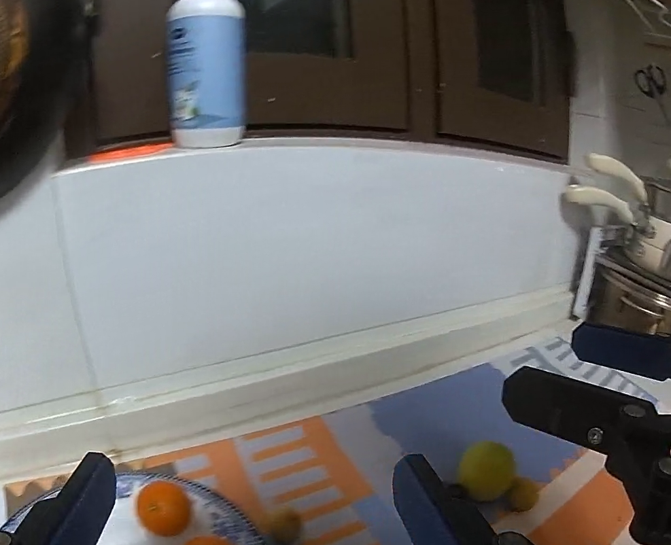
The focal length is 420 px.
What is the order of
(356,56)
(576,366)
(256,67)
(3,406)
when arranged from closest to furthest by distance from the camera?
(3,406) → (256,67) → (356,56) → (576,366)

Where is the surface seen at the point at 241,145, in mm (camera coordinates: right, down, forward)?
(-73, -106, 326)

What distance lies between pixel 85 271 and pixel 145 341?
0.080 m

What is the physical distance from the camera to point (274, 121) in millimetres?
390

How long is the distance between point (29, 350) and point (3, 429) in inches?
3.27

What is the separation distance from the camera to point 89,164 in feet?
0.861

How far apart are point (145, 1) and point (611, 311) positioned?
724 mm

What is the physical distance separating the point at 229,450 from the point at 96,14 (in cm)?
40.6

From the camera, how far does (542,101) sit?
1.953ft

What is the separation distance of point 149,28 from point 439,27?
1.108ft

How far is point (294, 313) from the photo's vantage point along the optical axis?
1.259 ft

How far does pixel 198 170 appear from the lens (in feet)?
0.981

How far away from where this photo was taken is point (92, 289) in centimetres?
28.0

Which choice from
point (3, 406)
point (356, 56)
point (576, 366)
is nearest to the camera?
point (3, 406)

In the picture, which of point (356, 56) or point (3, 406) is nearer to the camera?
point (3, 406)

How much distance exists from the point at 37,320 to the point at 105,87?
207 mm

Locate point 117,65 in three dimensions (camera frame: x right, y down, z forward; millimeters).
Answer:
(-175, -190, 297)

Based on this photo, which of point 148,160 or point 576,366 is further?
point 576,366

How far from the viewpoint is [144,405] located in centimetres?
31.8

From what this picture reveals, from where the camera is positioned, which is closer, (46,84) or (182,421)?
(46,84)

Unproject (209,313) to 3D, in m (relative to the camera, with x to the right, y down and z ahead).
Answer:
(-0.106, 0.034, 0.339)

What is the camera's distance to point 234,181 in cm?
31.6

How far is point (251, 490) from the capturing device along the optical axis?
0.290 metres
